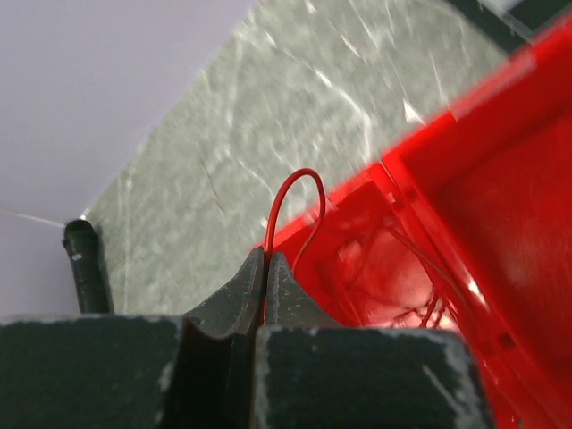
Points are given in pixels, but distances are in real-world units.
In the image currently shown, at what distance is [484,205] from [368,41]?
7.74 inches

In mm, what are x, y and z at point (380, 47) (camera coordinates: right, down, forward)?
(91, -161, 331)

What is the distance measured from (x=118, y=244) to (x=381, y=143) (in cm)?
42.5

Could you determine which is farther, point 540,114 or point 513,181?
point 513,181

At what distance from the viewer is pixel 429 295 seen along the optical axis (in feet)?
0.851

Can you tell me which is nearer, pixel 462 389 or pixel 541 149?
pixel 462 389

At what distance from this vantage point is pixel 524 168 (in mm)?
239

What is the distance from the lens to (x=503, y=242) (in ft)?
0.782

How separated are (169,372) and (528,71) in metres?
0.225

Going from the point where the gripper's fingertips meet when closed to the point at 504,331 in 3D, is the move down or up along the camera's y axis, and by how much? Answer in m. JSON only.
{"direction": "down", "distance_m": 0.037}

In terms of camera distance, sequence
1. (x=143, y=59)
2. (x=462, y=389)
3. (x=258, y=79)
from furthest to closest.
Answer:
(x=143, y=59) → (x=258, y=79) → (x=462, y=389)

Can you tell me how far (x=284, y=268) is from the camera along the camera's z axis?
11.8 cm

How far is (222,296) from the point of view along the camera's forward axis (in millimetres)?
94

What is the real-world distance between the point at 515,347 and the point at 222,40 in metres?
0.482

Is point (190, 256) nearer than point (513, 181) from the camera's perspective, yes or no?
No

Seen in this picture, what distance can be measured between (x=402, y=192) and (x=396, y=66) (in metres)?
0.166

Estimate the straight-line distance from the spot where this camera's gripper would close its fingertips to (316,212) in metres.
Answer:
0.100

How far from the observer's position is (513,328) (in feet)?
0.551

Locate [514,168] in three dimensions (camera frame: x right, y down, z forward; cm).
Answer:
(16.1, -3.4, 24.3)

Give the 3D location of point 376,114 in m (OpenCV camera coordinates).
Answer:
(0.084, -0.093, 0.319)

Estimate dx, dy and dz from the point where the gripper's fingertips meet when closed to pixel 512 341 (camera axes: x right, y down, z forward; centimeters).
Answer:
(11.3, 4.1, 1.3)

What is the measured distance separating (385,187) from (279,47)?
0.277 metres

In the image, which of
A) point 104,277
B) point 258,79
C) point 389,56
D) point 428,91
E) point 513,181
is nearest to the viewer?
point 513,181

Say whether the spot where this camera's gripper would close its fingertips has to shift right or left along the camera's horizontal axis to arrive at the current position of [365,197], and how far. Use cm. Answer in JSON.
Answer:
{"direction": "right", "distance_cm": 6.0}

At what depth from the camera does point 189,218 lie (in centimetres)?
44.7

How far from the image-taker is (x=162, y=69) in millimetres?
481

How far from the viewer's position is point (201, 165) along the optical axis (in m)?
0.455
